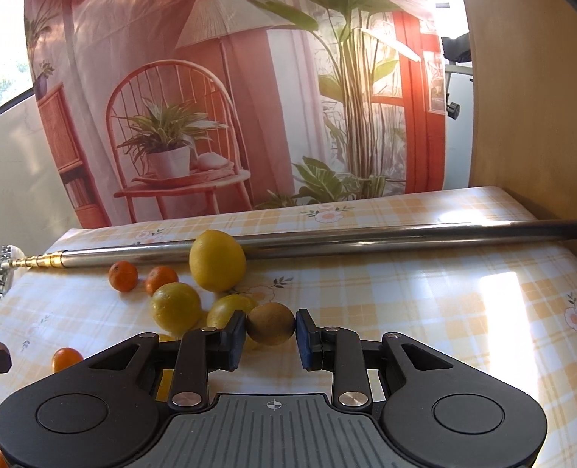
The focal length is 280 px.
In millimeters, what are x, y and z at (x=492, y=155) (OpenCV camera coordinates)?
(374, -149, 406)

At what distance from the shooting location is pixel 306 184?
704 millimetres

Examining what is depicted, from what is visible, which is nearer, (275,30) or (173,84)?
(275,30)

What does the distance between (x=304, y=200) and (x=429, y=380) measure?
68.2 centimetres

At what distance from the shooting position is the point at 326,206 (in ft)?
1.36

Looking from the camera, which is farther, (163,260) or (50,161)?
(50,161)

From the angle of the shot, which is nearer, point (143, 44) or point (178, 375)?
point (178, 375)

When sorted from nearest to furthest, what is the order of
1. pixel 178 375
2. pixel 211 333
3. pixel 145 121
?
pixel 178 375 → pixel 211 333 → pixel 145 121

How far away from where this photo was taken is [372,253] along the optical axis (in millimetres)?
287

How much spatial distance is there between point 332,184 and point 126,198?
628 mm

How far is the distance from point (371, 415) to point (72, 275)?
18.03 inches

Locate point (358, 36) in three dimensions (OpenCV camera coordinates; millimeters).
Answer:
(152, -419, 479)

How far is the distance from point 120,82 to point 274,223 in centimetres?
61.6

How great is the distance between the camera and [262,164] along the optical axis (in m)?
0.69

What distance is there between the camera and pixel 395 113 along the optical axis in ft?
1.83

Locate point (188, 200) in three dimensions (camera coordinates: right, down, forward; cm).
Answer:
(-28.2, -9.9, 76.7)

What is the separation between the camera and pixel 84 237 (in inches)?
18.34

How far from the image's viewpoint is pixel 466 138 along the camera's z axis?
2.251 ft

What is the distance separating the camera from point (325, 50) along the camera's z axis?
51.5cm

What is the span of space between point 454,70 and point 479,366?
81.6 centimetres

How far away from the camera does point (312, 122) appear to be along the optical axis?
2.015 feet

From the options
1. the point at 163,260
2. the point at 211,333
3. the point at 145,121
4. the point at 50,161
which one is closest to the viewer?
the point at 211,333

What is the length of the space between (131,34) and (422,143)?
0.77 metres
